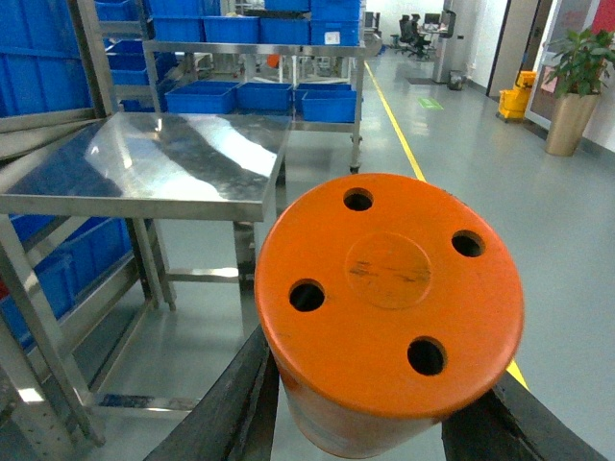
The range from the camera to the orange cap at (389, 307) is 6cm.
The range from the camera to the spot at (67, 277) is 111cm.
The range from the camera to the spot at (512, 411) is 6cm.
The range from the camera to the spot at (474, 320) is 6cm.
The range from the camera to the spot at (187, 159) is 85cm.
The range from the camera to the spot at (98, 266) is 130cm.
